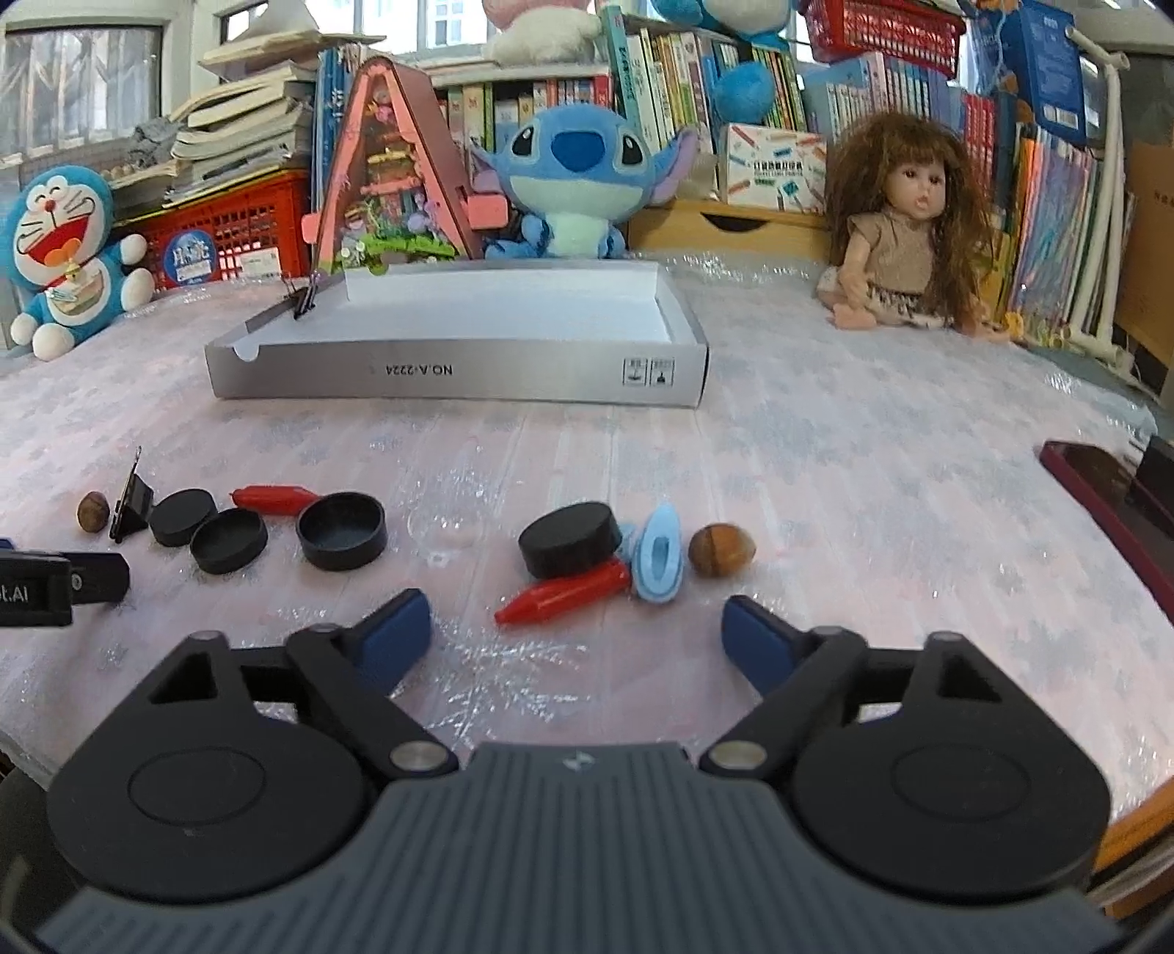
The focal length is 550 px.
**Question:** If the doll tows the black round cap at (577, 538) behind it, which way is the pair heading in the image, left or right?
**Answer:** right

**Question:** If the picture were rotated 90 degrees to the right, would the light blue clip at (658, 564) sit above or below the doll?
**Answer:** above

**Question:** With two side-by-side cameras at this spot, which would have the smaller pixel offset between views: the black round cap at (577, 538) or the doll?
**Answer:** the doll

